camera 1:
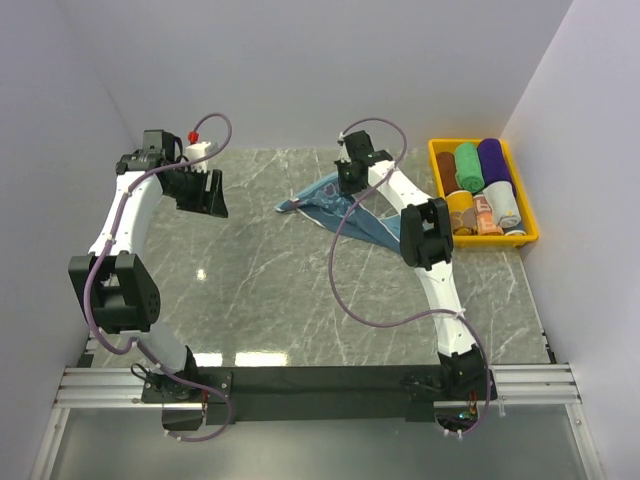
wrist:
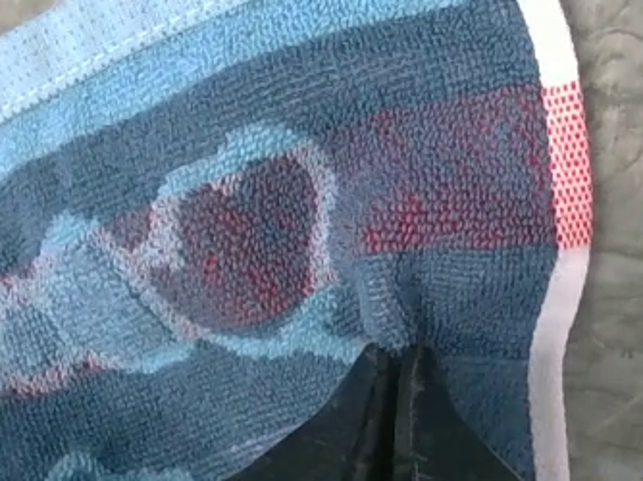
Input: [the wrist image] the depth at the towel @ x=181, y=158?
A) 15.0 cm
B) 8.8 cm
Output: A
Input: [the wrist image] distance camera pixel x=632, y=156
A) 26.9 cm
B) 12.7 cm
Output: B
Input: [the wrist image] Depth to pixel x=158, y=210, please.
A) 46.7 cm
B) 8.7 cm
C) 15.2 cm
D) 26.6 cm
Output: C
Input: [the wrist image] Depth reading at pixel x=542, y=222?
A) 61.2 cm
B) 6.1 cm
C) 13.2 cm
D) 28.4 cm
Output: C
